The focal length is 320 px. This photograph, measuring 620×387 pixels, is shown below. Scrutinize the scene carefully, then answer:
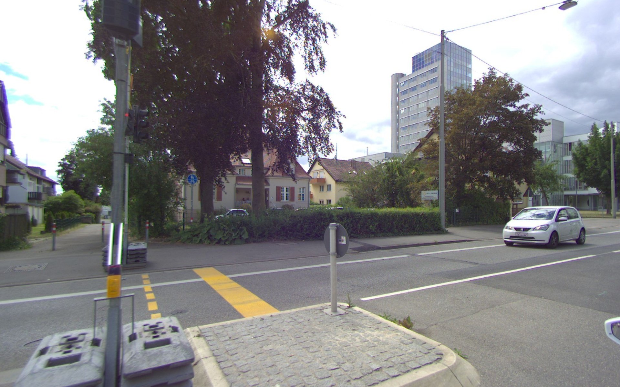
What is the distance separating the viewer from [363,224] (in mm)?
14346

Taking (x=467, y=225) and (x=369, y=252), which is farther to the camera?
(x=467, y=225)

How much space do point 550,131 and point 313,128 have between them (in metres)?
70.5

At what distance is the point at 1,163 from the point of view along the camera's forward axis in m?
22.1

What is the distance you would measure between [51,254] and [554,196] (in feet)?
277

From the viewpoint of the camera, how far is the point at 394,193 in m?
31.8

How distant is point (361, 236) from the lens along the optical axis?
13190 mm

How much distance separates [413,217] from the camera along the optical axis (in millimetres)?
15612

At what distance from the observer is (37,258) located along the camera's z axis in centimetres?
817

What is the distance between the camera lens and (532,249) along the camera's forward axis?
10.1 m

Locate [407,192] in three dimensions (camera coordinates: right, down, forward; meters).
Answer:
(9.22, -0.36, 30.94)

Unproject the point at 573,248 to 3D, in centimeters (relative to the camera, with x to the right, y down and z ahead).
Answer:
(828, 162, 1008)

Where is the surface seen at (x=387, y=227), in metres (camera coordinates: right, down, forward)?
(3.48, 1.42, 14.80)

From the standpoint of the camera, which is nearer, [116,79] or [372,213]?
[116,79]

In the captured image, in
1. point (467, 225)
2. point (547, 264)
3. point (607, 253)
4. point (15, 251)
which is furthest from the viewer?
point (467, 225)

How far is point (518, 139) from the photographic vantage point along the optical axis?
70.6 ft

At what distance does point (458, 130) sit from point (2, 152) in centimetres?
3150

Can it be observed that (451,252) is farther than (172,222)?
No

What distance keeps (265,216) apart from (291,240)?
203 cm

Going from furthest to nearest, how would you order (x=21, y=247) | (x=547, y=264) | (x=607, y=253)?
1. (x=21, y=247)
2. (x=607, y=253)
3. (x=547, y=264)

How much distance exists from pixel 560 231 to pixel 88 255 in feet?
50.9

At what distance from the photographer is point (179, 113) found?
1341 cm

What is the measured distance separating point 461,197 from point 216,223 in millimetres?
18781
